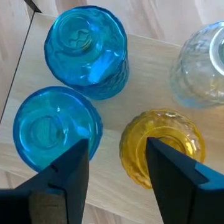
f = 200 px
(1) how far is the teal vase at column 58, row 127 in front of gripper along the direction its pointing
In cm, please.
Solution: Something like 3.0cm.
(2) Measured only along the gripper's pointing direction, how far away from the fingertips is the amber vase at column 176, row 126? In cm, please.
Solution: About 2.4cm along the axis.
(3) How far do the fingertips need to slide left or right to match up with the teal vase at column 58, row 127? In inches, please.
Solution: Maybe 1.5in to the left.
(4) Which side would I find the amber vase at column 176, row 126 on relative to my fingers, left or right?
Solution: From what I can see, right.
